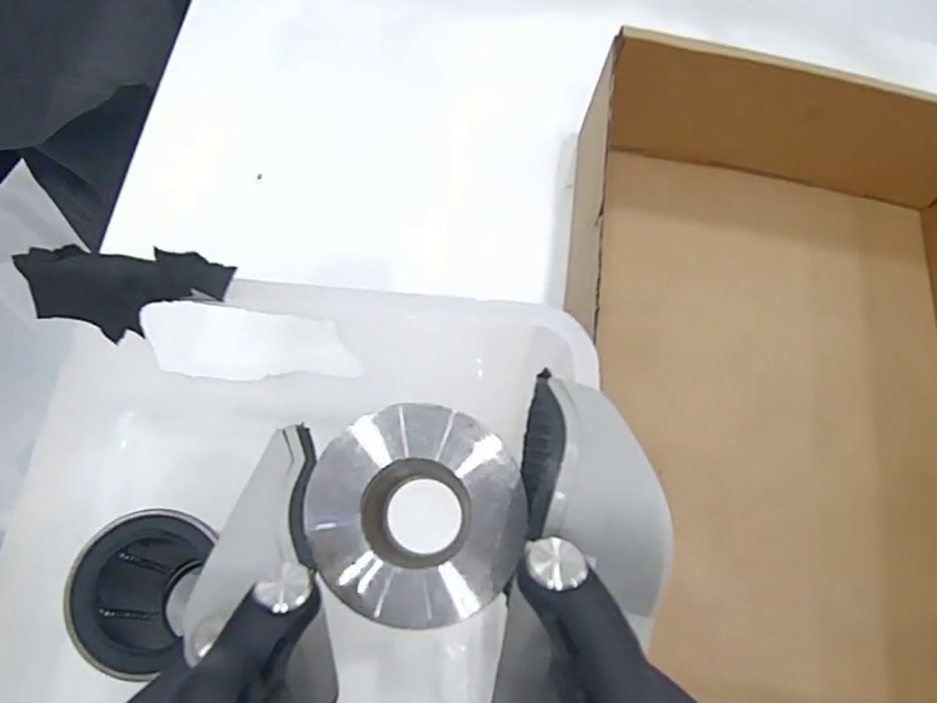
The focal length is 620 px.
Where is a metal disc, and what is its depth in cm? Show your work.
Position in the image: (407, 442)
Edges: (414, 404), (414, 628)
Size in pixels = 628 − 404 = 224 px
Actual size ≈ 4.1 cm
Depth = focal length × actual size / size in pixels = 620 × 4.1 / 224 = 11.3 cm
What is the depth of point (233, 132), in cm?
32.9
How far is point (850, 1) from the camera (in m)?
1.381
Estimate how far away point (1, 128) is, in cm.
42.5
